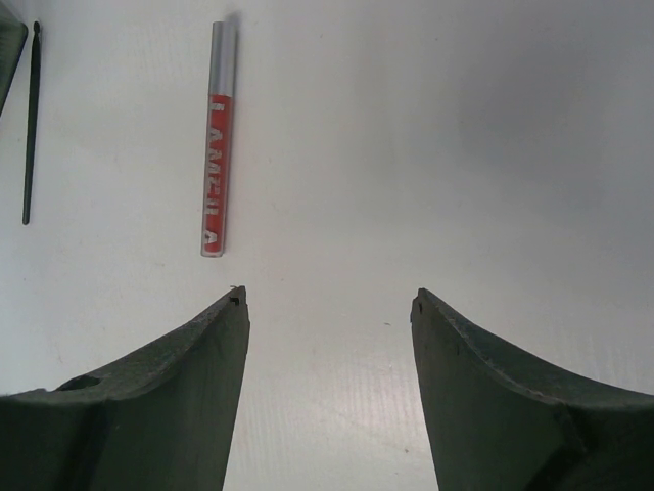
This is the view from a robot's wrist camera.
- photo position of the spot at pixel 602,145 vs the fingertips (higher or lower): higher
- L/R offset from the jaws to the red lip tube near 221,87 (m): left 0.063
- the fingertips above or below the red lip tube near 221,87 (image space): below
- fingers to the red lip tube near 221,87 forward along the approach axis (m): 0.146
